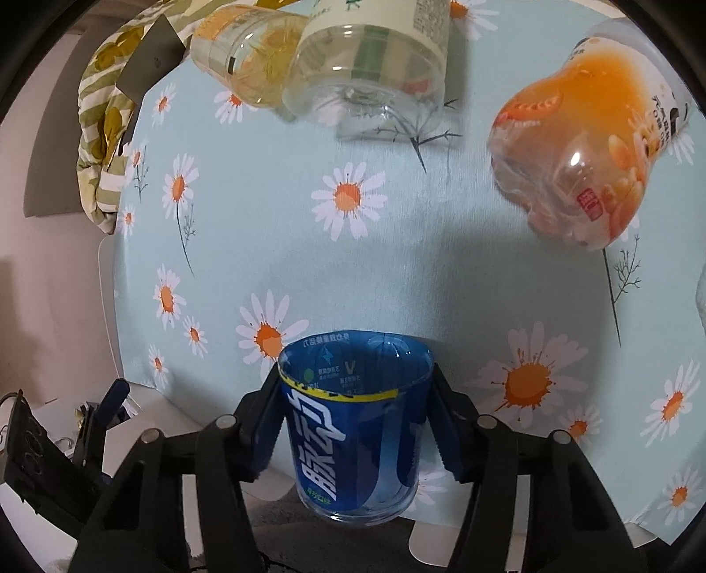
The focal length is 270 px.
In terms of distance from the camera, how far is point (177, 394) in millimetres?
243

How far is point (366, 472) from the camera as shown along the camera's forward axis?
8.7 cm

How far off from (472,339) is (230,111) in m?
0.217

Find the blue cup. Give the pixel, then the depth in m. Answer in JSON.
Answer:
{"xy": [353, 423], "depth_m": 0.082}

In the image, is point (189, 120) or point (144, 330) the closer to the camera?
point (189, 120)

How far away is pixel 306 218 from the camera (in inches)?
5.54

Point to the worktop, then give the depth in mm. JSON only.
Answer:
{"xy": [397, 265], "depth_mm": 127}

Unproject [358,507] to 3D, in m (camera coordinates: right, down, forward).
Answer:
(0.002, 0.088, 0.091)

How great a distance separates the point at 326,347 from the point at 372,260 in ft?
0.157

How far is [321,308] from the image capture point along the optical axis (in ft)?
0.486

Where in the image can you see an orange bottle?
(591, 146)

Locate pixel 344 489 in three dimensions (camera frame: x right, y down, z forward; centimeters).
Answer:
(-0.4, 7.6, 8.9)

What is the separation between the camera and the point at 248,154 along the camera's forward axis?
0.148 meters

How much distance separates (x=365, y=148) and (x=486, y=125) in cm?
6.2

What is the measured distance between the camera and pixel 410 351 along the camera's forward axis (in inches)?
4.69

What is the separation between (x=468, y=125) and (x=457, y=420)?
125 mm

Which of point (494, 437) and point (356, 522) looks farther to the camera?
point (356, 522)

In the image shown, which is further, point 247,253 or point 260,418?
point 247,253

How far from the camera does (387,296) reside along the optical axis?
0.434 ft

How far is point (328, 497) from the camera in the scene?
0.303 ft
